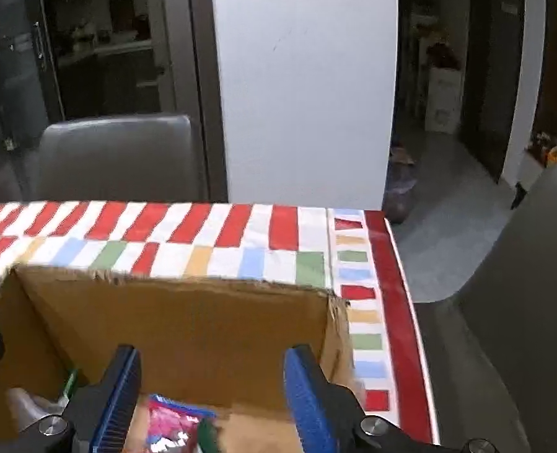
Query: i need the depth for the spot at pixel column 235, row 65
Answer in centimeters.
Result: around 119 cm
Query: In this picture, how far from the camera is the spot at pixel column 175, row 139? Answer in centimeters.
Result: around 69 cm
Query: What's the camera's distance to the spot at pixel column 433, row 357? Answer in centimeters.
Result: around 64 cm
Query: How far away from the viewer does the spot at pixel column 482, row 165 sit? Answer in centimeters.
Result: around 271 cm
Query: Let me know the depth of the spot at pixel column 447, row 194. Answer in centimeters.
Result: around 225 cm
